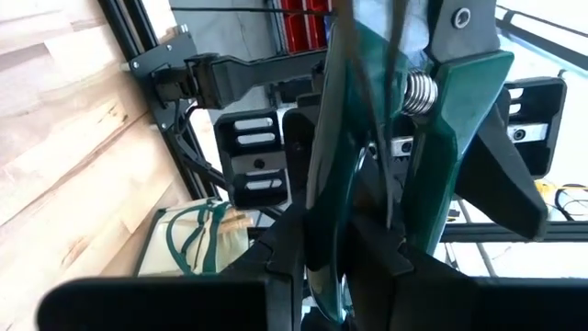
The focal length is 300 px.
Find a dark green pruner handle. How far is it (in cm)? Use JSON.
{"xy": [470, 77], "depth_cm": 7.6}
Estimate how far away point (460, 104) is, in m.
0.080
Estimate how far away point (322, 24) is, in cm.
387.8
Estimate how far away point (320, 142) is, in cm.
7.9
